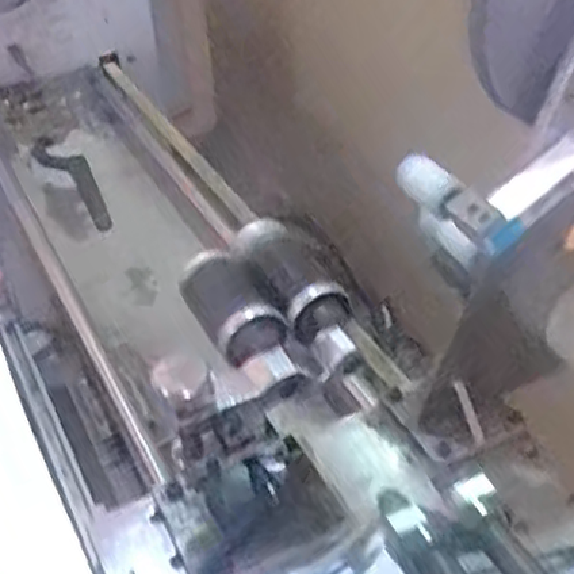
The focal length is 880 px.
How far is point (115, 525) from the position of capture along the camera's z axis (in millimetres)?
780

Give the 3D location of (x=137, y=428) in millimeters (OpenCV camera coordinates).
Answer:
(-159, 150, 932)

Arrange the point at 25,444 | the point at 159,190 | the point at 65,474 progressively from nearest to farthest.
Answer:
1. the point at 65,474
2. the point at 25,444
3. the point at 159,190

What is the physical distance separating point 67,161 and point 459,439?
3.053 ft

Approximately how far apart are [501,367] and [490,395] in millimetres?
29

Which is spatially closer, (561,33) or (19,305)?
(561,33)

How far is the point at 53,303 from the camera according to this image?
123.4 centimetres

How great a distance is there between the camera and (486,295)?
0.785m

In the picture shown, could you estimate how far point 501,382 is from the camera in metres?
0.821

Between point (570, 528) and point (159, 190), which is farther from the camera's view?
point (159, 190)

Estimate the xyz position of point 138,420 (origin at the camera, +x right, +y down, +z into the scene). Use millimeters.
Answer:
(-158, 142, 938)

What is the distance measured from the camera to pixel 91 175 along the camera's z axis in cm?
146.8

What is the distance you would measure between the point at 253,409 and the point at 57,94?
1021 mm

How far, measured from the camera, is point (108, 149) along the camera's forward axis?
1.529m

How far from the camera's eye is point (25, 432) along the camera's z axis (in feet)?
3.836

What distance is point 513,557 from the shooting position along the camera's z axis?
0.570 metres

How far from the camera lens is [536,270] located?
788 mm

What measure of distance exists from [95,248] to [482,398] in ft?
2.176

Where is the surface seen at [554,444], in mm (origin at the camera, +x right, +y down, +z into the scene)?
(248, 146, 826)

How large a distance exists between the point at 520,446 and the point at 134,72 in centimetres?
139.7

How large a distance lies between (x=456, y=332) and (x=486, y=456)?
0.382ft

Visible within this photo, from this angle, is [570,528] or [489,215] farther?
[570,528]

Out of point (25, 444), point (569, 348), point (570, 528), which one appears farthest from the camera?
point (25, 444)
